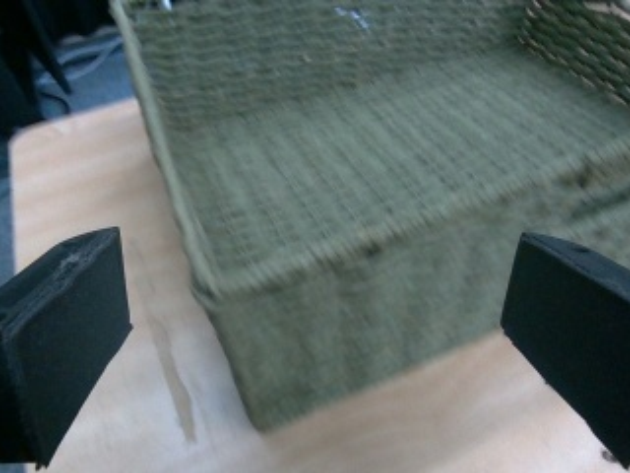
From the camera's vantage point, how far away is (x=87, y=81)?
160.2 centimetres

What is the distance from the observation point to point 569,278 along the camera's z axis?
0.08m

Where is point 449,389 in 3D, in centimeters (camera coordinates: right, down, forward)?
(7.0, 7.9, 22.9)

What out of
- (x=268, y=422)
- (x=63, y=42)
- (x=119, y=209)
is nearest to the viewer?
(x=268, y=422)

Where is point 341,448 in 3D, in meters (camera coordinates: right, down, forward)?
(0.013, 0.103, 0.210)

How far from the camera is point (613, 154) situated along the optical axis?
17.6cm

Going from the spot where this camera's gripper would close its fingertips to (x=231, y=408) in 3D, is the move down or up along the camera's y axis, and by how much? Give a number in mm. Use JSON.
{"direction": "down", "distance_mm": 83}

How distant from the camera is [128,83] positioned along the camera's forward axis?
158.9 centimetres

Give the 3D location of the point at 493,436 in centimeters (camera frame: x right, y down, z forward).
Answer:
(8.6, 9.7, 21.4)

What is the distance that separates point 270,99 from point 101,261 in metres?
0.33

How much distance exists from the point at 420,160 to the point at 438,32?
16.2cm

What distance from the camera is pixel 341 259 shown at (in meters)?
0.14

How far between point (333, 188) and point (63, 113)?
1515mm

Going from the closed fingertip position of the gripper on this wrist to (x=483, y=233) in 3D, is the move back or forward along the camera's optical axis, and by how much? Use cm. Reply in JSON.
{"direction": "forward", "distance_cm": 5.7}

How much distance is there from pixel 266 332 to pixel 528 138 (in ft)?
0.97

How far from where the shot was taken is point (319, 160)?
1.132 ft

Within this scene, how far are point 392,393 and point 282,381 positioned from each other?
7.2 centimetres

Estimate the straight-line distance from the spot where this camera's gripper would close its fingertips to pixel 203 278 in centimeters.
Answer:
3.8

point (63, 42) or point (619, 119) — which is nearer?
point (619, 119)

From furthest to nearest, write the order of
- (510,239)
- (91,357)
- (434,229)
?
(510,239)
(434,229)
(91,357)

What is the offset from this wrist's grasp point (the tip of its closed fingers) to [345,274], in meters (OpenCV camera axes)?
(0.011, 0.006, 0.037)

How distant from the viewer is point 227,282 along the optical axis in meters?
0.13

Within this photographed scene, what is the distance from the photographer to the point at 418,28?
0.41 metres

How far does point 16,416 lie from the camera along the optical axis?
0.06 m

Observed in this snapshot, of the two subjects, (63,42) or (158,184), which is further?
(63,42)

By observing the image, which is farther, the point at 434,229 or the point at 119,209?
the point at 119,209

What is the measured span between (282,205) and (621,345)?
25.5cm
